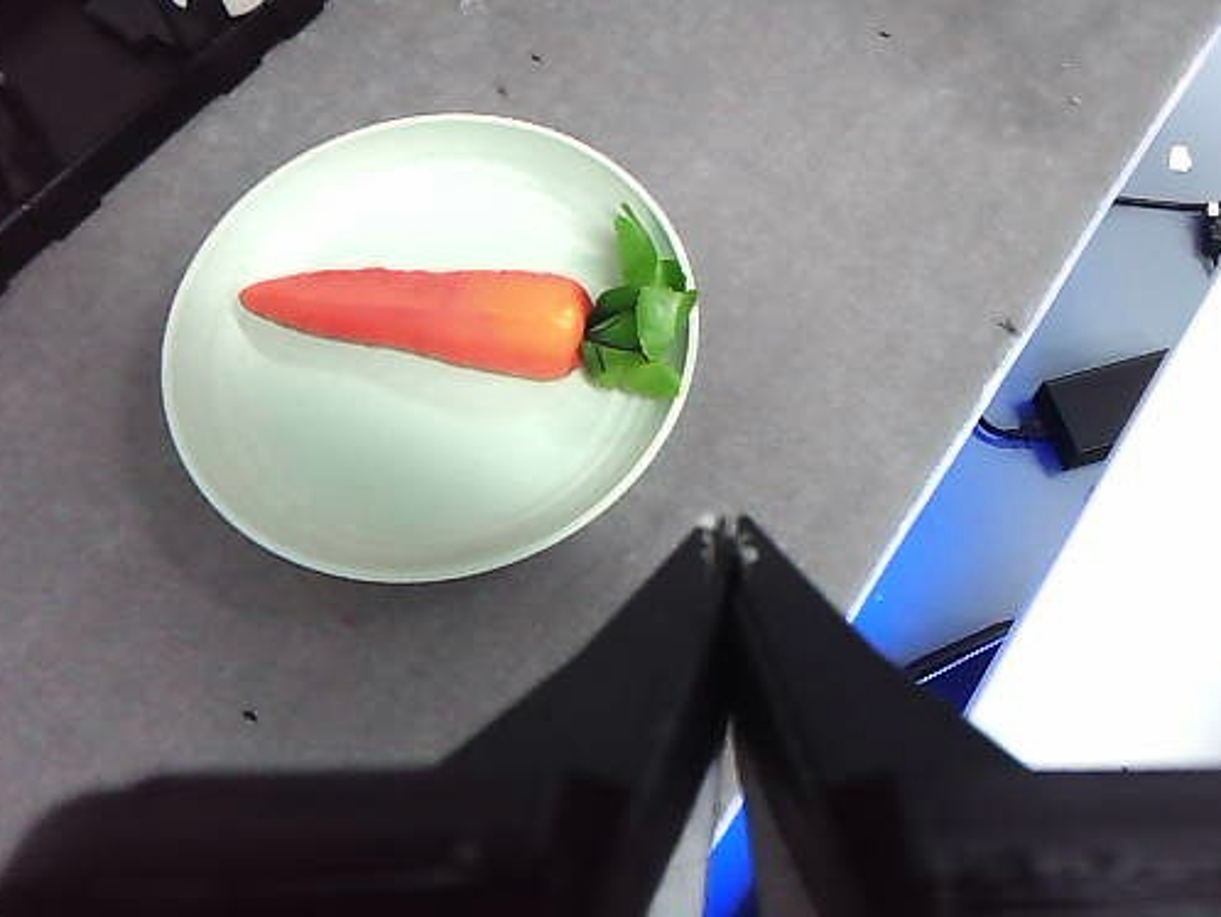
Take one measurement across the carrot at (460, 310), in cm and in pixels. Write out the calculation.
Physical span ≈ 12.3 cm
Edge pixels: (284, 277), (583, 334)
Apparent span = sqrt((583 - 284)^2 + (334 - 277)^2) = 304 px
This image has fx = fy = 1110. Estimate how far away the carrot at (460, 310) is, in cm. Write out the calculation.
Distance from the camera = focal length * physical span / apparent span = 1110 * 12.3 / 304 = 44.9 cm
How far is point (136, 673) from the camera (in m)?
0.392
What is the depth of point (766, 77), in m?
0.520
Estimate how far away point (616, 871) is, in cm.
7.1
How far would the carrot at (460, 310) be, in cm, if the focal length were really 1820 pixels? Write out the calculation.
Distance from the camera = focal length * physical span / apparent span = 1820 * 12.3 / 304 = 73.6 cm
